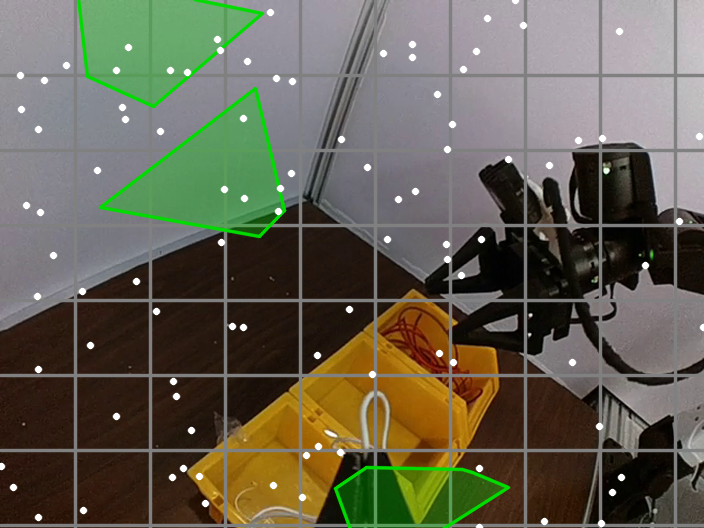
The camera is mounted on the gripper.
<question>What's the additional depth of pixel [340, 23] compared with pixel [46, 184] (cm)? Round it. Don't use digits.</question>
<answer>Twenty-two centimetres.</answer>
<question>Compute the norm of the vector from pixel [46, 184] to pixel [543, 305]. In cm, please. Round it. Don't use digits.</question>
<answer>Fifty-one centimetres.</answer>
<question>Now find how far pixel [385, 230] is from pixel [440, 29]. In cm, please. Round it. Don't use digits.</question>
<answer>Forty centimetres.</answer>
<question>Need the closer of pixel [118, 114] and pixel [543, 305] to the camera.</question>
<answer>Pixel [543, 305].</answer>
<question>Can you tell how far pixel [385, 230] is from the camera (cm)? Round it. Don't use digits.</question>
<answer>Seventy-four centimetres.</answer>
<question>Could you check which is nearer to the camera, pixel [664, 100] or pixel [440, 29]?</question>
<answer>Pixel [664, 100].</answer>
